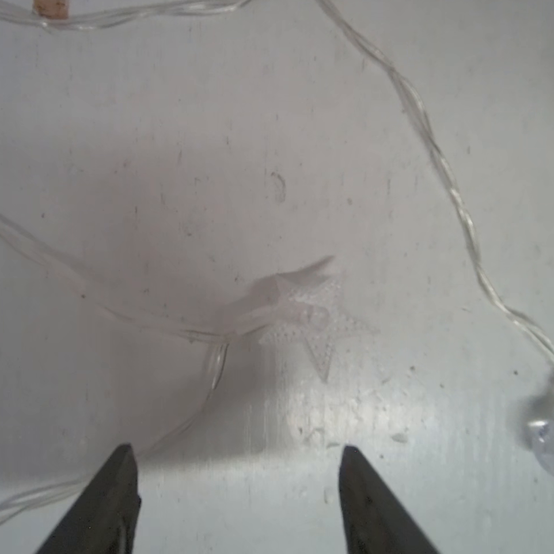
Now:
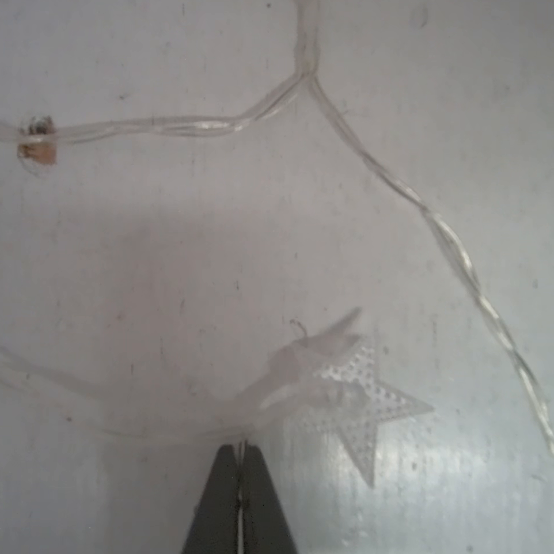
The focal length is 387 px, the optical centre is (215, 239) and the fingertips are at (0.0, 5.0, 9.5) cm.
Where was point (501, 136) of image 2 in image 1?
[446, 22]
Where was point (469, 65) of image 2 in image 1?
out of view
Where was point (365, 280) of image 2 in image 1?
[333, 141]
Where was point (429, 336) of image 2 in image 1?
[384, 190]
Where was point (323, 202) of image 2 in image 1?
[303, 71]
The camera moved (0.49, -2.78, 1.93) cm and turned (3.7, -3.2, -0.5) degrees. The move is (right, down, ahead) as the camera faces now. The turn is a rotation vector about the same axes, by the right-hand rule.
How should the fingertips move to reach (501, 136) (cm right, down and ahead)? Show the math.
Same point in image 1: (446, 22)
Lens distortion: small, but non-square pixels can throw off triangulation
Estimated depth ≈ 9.6 cm
Right of the camera ≈ 7.0 cm
Down from the camera ≈ -2.4 cm
From the fingertips = (right, down, depth) - fingertips = (7.0, -2.4, 9.6) - (0.0, 5.0, 9.5) = (7.0, -7.4, 0.1) cm
If I closed now, would that point be between the fingertips? no
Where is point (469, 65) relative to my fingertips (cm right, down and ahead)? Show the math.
Same point in image 1: out of view, so can't triangulate
Estimated depth ≈ 9.6 cm
Right of the camera ≈ 6.3 cm
Down from the camera ≈ -4.1 cm
From the fingertips = (right, down, depth) - fingertips = (6.3, -4.1, 9.6) - (0.0, 5.0, 9.5) = (6.3, -9.1, 0.1) cm
If I closed now, would that point be between the fingertips? no
